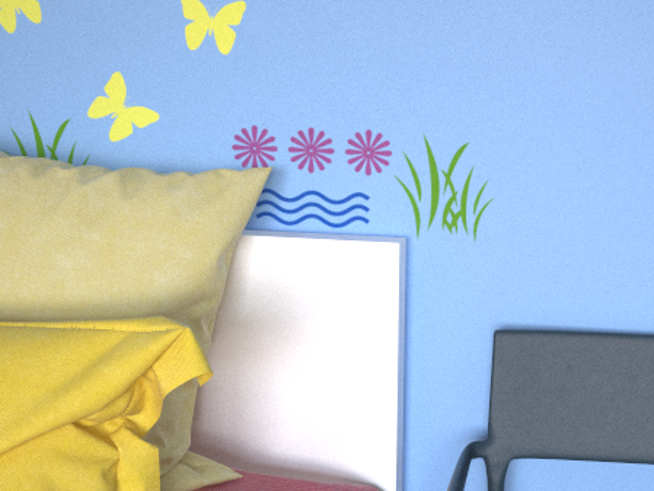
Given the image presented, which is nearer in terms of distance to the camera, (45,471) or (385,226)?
(45,471)

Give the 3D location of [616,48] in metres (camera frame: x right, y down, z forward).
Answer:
(0.45, -0.31, 1.98)

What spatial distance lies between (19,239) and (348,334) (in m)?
0.53

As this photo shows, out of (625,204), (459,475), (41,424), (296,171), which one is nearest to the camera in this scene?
(41,424)

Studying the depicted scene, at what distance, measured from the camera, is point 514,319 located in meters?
2.10

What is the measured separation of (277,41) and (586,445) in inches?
32.3

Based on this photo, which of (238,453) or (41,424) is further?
(238,453)

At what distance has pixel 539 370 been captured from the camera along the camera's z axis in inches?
79.9

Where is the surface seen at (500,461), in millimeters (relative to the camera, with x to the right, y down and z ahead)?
(275, 343, 2033)

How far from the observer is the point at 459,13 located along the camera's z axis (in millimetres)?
2040

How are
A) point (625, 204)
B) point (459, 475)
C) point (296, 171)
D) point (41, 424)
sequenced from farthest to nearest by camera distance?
point (296, 171), point (625, 204), point (459, 475), point (41, 424)

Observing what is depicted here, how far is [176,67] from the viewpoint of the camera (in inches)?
85.7

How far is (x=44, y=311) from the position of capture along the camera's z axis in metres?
1.88

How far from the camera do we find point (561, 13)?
1998 millimetres

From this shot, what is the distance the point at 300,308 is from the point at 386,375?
0.58 ft

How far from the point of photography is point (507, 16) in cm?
202

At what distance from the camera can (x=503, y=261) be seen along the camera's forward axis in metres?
2.09

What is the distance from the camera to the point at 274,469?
85.2 inches

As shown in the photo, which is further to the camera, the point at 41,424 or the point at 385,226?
the point at 385,226

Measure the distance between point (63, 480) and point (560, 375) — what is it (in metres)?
0.81

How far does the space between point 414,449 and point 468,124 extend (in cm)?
56

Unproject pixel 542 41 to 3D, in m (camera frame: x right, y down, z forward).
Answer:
(0.34, -0.32, 2.01)

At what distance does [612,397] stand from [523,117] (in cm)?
47
